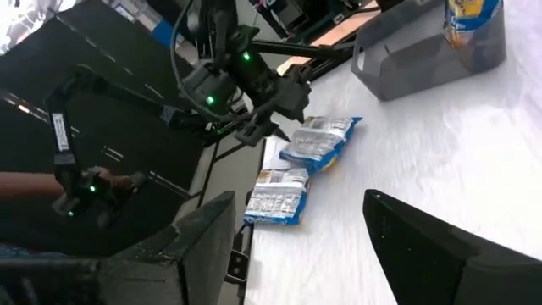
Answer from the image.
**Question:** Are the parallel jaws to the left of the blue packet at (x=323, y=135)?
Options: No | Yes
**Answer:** Yes

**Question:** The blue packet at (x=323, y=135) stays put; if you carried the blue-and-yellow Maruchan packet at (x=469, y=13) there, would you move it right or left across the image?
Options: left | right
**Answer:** left

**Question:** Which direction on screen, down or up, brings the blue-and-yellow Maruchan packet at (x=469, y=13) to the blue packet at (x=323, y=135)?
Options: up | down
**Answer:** down

